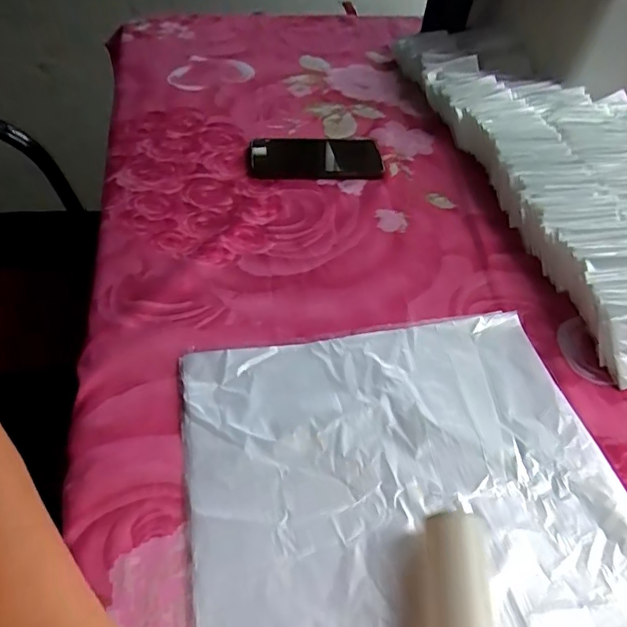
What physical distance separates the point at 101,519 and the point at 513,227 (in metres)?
0.491

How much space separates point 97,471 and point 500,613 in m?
0.280

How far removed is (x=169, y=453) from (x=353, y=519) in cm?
14.0

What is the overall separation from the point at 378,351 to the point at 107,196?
36.0 centimetres

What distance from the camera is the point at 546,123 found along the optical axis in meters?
0.621

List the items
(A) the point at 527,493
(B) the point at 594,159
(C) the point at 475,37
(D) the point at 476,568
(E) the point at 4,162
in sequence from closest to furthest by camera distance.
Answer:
(D) the point at 476,568
(A) the point at 527,493
(B) the point at 594,159
(C) the point at 475,37
(E) the point at 4,162

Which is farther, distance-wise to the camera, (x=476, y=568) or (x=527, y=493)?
(x=527, y=493)

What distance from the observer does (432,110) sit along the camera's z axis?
28.17 inches

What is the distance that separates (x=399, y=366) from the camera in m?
0.427

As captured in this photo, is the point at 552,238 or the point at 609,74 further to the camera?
the point at 609,74

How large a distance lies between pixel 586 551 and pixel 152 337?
363mm

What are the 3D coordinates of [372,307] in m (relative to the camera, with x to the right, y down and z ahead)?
(0.056, -0.006, 0.481)

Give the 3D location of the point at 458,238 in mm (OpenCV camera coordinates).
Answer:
(157, -81, 548)

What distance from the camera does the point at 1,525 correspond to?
255 mm

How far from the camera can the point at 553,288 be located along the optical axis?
51.1 centimetres

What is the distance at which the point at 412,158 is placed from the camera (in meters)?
0.641

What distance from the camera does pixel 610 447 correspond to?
15.58 inches

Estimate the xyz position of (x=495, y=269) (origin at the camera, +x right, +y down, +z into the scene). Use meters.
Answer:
(0.189, -0.045, 0.525)

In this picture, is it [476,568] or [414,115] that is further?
[414,115]

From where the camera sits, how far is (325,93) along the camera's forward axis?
2.357ft

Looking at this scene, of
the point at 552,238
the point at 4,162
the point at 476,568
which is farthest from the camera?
the point at 4,162

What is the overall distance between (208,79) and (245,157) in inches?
7.51

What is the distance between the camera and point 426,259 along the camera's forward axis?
1.723 ft
